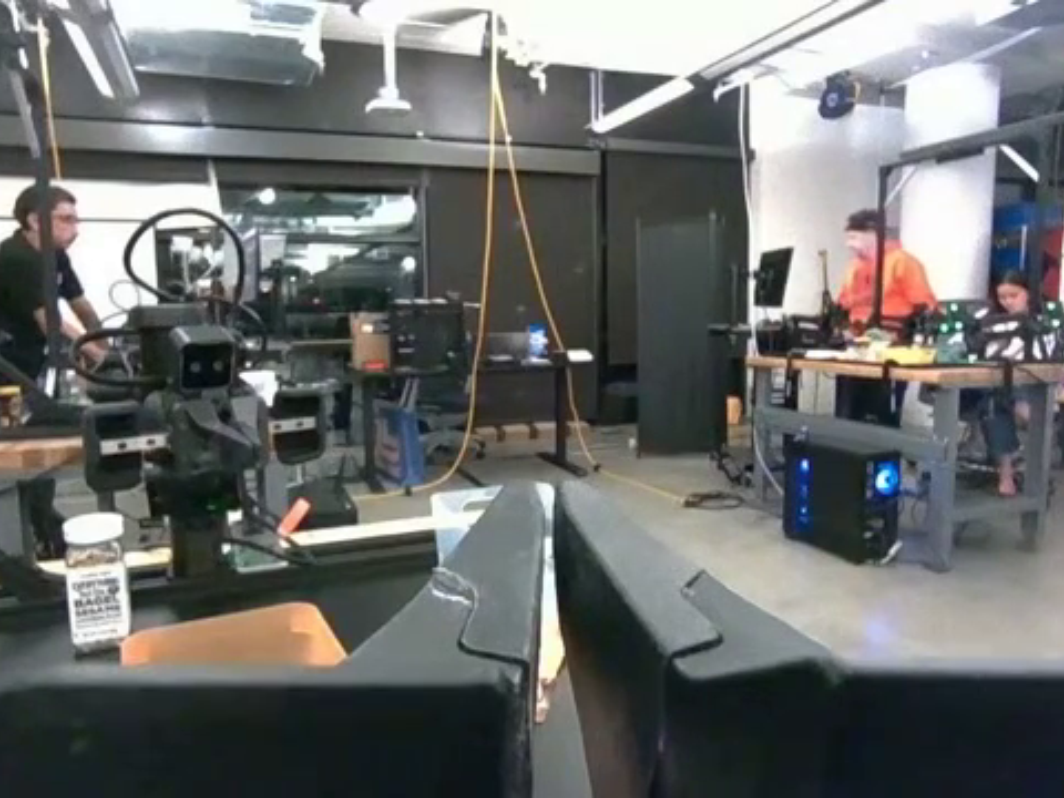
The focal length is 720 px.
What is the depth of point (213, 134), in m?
4.45
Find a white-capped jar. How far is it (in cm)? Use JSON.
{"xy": [98, 577], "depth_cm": 58.9}
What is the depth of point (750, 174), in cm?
513.6
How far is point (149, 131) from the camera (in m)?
4.35
